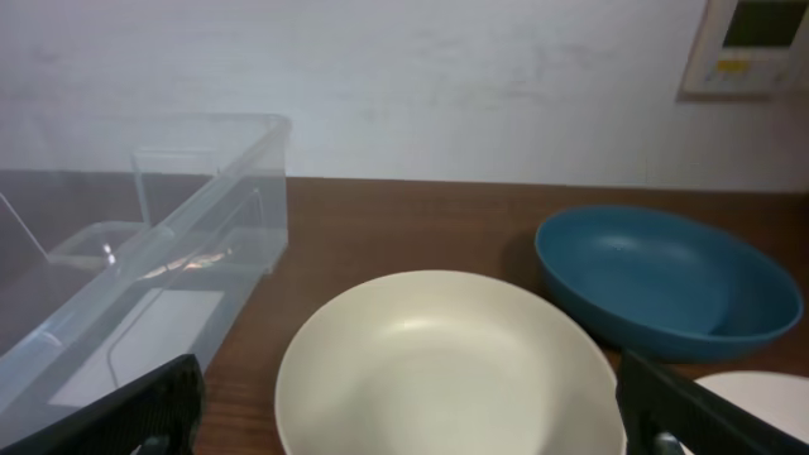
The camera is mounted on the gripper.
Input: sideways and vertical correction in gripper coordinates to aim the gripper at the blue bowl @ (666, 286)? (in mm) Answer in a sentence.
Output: The sideways and vertical offset from the gripper's axis to the blue bowl @ (666, 286) is 258 millimeters right and 148 millimeters down.
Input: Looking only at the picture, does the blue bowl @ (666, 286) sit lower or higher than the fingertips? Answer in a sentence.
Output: In the picture, the blue bowl @ (666, 286) appears higher than the fingertips.
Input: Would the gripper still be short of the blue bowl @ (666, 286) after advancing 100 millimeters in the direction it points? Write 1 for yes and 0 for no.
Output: 1
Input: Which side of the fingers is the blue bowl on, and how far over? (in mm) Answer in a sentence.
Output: The lateral offset of the blue bowl from the gripper fingertips is 258 millimeters right.
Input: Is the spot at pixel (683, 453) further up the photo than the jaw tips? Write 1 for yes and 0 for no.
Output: 0.
